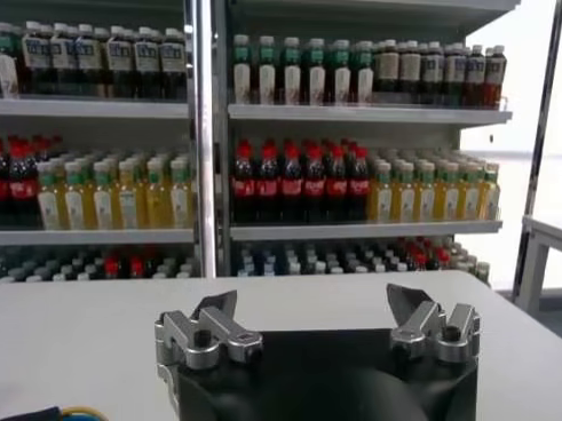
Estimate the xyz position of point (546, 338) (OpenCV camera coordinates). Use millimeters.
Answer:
(317, 152, 427)

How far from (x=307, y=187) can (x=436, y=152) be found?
577 millimetres

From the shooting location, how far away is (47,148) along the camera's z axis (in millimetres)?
1216

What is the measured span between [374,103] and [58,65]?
898 mm

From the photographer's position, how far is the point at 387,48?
1121 mm

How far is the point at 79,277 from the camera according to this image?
1151 millimetres

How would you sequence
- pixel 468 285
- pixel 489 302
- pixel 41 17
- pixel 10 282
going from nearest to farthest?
pixel 489 302 → pixel 468 285 → pixel 10 282 → pixel 41 17

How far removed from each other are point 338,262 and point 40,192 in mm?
941

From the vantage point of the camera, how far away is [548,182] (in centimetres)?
184.7

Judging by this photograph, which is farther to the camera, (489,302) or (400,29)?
(400,29)

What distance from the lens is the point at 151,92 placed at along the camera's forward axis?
111.5cm

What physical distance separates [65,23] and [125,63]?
42.4 cm

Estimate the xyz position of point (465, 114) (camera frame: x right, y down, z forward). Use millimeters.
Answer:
(569, -294, 1134)

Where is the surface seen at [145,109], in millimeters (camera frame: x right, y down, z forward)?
(-370, -279, 1074)

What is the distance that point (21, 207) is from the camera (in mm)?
1120

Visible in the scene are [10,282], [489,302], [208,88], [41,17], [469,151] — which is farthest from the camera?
[469,151]

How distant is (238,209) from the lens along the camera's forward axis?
115.6 centimetres

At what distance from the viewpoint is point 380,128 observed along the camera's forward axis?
1.474 metres

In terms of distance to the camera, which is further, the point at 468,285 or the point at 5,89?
the point at 5,89

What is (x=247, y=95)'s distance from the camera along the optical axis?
1117 millimetres

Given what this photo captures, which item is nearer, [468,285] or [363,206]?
[468,285]

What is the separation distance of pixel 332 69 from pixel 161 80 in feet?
1.631

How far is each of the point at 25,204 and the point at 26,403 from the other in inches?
36.55
